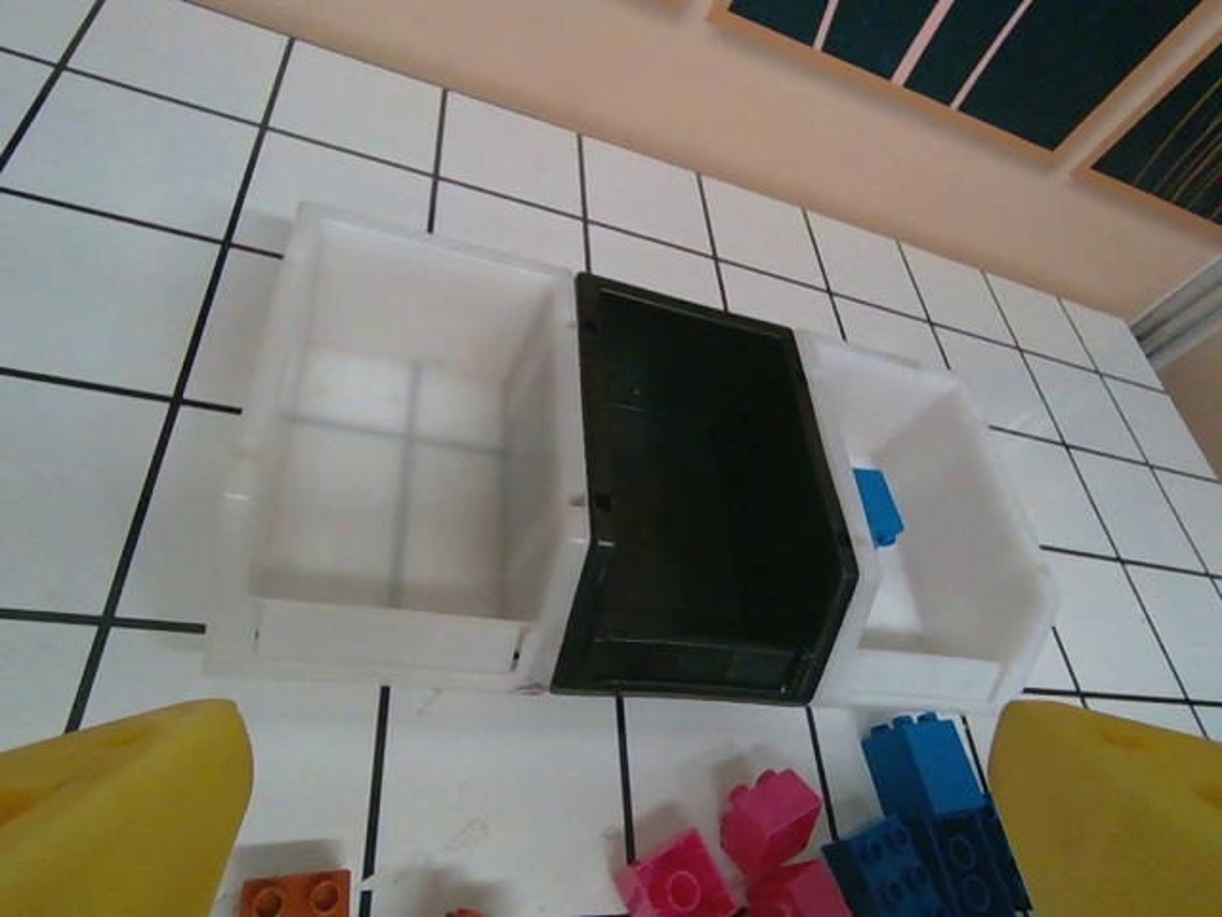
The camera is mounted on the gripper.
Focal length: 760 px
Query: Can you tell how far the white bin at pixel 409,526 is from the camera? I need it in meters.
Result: 0.333 m
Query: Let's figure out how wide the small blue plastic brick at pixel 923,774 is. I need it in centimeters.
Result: 4.2 cm
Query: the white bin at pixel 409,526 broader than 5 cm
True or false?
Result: True
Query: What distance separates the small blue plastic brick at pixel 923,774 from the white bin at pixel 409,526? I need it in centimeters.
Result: 25.2 cm
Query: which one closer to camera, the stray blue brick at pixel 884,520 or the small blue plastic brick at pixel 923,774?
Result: The small blue plastic brick
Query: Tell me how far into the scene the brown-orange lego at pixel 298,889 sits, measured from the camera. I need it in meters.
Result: 0.231 m
